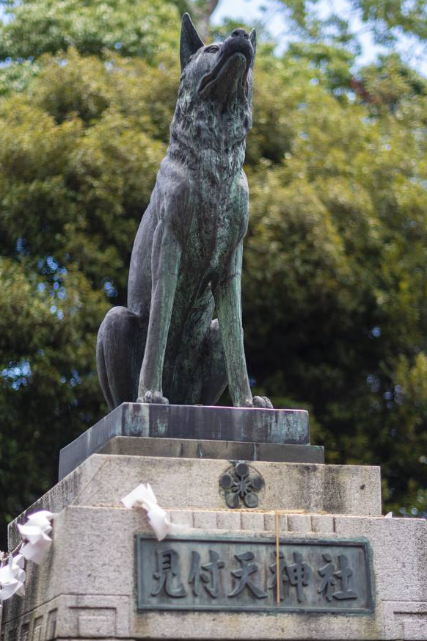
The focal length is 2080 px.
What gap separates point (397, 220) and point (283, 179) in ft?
6.24

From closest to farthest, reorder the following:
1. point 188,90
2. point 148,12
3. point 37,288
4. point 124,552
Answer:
point 124,552 → point 188,90 → point 37,288 → point 148,12

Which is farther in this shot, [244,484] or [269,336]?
[269,336]

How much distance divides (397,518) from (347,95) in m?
27.7

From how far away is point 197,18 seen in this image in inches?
1630

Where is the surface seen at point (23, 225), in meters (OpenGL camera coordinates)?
(-2.49, 1.24, -27.21)

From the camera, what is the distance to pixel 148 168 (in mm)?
26840

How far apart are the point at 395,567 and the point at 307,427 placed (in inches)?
44.2

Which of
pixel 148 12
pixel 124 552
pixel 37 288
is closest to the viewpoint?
pixel 124 552

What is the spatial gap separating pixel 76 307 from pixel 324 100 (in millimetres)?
9639

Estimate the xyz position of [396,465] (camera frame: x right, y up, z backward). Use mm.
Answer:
(2570, -2040, -29147)

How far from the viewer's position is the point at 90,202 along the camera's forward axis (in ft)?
89.1

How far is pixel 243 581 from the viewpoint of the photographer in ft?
32.9

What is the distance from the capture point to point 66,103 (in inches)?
1160

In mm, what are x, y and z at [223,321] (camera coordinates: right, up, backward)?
(56, -4, -11820)

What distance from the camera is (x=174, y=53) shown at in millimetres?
31947

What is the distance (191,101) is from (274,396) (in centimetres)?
1721

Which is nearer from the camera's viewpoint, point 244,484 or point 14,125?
point 244,484

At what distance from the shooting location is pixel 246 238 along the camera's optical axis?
27702 millimetres

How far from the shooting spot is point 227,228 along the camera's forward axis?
38.5 ft

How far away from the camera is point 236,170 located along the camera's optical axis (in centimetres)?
1179

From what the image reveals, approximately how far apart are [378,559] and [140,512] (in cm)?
134
